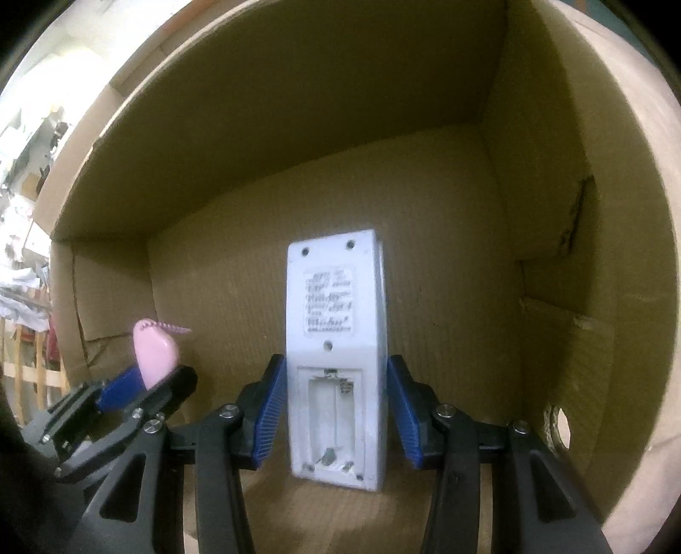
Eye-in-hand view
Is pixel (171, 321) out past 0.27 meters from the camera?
No.

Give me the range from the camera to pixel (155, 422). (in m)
0.063

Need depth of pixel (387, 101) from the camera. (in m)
0.087

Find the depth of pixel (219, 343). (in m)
0.173

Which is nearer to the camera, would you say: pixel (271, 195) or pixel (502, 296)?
pixel (502, 296)

